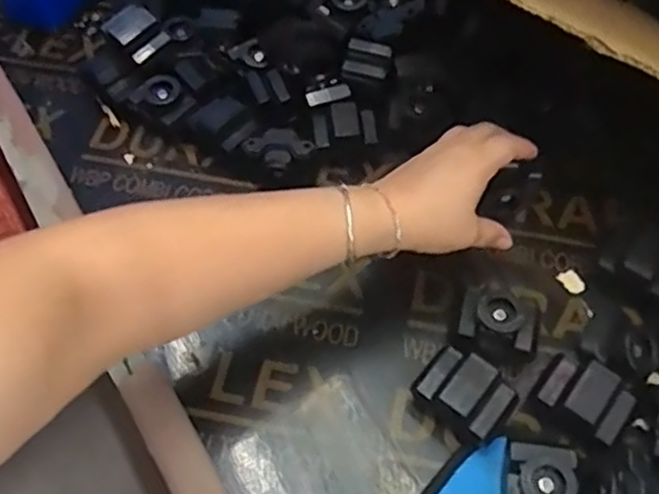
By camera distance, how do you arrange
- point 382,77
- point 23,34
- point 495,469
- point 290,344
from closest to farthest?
point 495,469 < point 290,344 < point 382,77 < point 23,34

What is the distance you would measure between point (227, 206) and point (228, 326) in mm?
130

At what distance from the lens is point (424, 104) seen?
0.58m

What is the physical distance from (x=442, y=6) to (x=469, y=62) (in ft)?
0.20

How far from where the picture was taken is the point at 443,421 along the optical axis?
458 mm

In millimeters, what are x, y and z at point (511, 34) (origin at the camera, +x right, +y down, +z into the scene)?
(153, -178, 576)

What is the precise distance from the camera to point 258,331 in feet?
1.62

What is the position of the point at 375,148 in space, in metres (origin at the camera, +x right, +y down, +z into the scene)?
(0.038, -0.082, 0.571)

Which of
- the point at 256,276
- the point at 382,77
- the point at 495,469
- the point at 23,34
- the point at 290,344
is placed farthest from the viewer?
the point at 23,34

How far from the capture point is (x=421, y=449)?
449 mm

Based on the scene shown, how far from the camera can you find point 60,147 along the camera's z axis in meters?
0.59

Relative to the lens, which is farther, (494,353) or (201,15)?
(201,15)

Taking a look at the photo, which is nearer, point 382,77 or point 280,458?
point 280,458

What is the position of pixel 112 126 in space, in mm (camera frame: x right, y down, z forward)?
(-192, -107, 604)

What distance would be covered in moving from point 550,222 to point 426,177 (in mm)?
161

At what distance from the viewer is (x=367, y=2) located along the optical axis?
59.5 cm

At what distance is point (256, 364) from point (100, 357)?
0.493ft

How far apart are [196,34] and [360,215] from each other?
291 mm

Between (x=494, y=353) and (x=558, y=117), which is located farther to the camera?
(x=558, y=117)

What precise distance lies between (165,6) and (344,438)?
0.43m

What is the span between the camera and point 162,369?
476mm

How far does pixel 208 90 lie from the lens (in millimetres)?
574

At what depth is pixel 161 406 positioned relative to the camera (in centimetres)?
45.9
